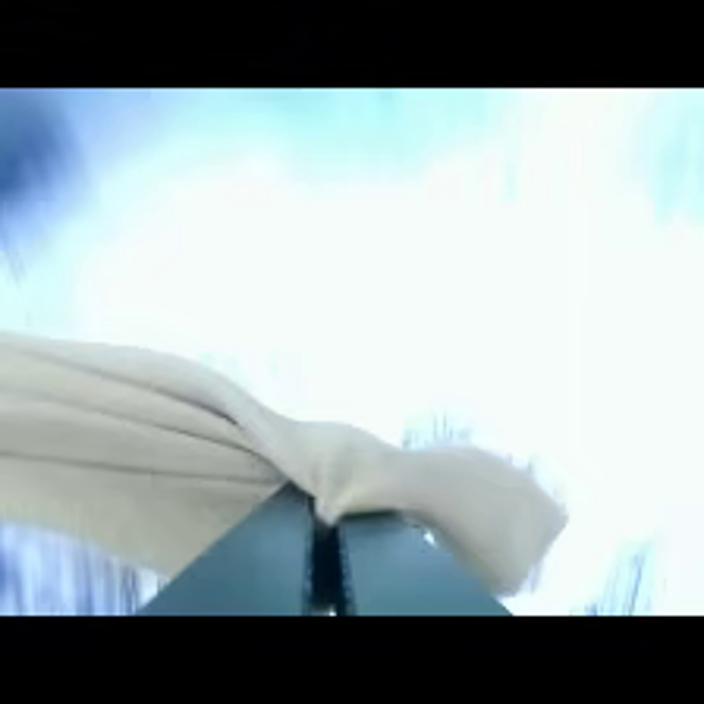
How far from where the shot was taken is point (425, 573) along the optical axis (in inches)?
5.29
